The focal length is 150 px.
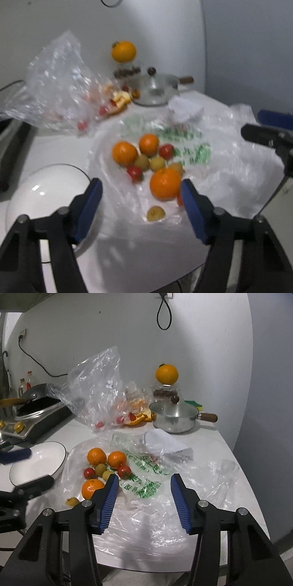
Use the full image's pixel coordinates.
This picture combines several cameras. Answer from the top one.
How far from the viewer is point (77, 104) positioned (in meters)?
0.336

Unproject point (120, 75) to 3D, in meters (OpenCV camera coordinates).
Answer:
(-0.097, -0.275, 0.532)

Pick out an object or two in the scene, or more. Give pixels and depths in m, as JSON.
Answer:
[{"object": "white bowl", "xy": [50, 194], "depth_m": 0.216}, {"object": "flattened plastic bag", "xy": [227, 172], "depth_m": 0.217}]

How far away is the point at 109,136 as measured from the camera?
0.258m

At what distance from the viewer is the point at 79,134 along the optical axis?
35.8cm

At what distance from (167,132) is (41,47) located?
1.977 ft

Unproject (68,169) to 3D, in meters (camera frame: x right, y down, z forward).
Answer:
(-0.131, 0.040, 0.228)

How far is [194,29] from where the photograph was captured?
0.628 m

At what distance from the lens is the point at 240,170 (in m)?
0.212

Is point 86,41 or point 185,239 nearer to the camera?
point 185,239

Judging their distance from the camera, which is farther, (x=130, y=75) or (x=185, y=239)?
(x=130, y=75)

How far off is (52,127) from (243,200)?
460 mm

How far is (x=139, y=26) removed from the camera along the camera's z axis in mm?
525

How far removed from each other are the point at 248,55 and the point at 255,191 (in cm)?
47.7

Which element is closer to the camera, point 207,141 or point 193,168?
point 193,168

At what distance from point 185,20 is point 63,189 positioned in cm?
90.7

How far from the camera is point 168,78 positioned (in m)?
0.454

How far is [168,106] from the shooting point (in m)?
0.270
